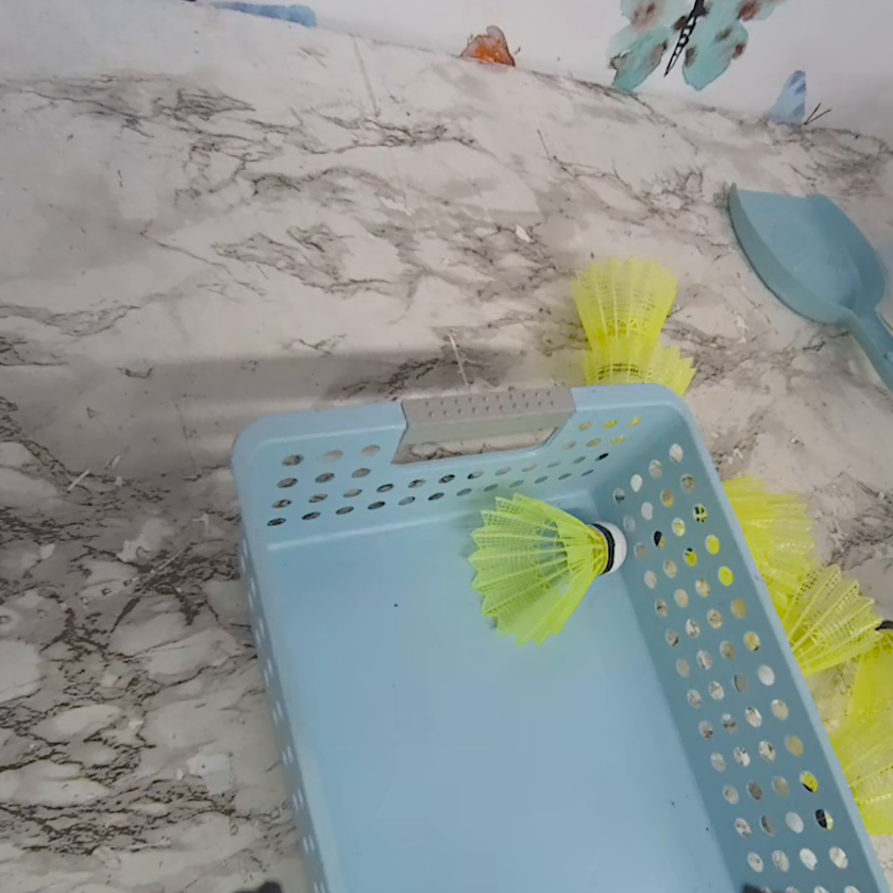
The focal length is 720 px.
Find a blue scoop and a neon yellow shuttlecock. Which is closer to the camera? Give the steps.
Blue scoop: pixel (826, 287), depth ≈ 57.2 cm
Neon yellow shuttlecock: pixel (542, 553), depth ≈ 32.5 cm
Depths: 32.5 < 57.2
Closer: neon yellow shuttlecock
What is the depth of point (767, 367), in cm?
51.7
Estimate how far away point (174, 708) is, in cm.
27.5
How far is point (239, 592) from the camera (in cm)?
30.0
